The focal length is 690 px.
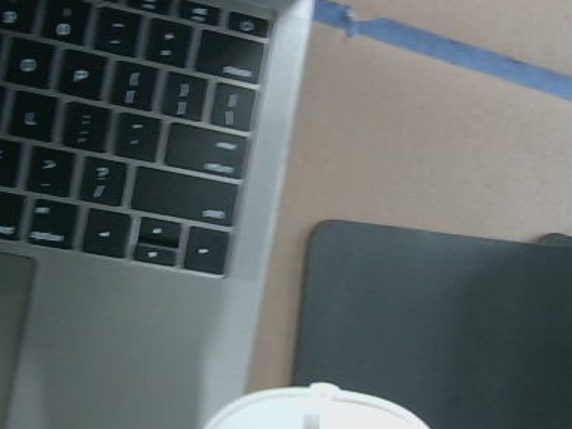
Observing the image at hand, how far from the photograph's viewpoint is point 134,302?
0.837 feet

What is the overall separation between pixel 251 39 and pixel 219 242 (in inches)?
3.15

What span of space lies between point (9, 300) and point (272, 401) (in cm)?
14.6

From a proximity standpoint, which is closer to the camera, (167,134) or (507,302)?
(167,134)

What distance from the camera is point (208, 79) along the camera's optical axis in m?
0.268

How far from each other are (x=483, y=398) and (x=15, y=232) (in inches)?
7.98

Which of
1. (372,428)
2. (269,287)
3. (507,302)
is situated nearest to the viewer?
(372,428)

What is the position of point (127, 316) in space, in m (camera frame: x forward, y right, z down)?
(0.254, -0.060, 0.038)

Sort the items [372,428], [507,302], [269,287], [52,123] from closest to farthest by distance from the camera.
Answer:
[372,428]
[52,123]
[269,287]
[507,302]

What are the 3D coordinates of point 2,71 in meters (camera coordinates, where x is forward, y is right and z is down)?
(0.249, -0.103, -0.052)

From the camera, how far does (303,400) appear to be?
13.6 cm

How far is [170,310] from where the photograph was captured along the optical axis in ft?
0.847

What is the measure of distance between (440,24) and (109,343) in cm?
19.0

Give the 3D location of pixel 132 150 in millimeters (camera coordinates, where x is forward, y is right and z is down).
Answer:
(258, -57, -24)

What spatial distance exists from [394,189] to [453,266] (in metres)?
0.042

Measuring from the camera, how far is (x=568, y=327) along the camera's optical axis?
0.980ft

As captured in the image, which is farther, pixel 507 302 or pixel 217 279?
pixel 507 302

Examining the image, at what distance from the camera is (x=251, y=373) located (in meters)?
0.273

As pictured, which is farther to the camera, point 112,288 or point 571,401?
point 571,401

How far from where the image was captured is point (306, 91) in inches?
11.25

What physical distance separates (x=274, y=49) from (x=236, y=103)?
0.026 m

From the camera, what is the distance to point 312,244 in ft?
0.922

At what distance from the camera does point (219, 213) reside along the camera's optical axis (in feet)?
0.870
